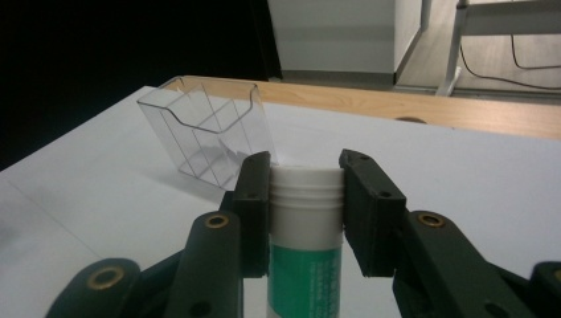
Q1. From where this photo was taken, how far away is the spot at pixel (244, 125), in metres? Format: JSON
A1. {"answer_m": 0.264}

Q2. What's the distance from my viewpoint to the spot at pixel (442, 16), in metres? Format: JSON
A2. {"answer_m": 2.346}

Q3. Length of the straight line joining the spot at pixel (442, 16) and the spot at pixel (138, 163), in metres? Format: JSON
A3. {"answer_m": 2.743}

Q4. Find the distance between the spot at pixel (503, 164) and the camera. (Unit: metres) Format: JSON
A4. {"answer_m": 0.263}

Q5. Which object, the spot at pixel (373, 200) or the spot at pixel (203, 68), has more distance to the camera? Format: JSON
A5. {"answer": "spot at pixel (203, 68)"}

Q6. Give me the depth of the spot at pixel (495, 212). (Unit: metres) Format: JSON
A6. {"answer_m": 0.228}

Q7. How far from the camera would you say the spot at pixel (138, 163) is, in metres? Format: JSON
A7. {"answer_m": 0.397}

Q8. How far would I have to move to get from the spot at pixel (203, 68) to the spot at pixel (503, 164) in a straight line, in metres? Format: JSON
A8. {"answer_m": 1.337}

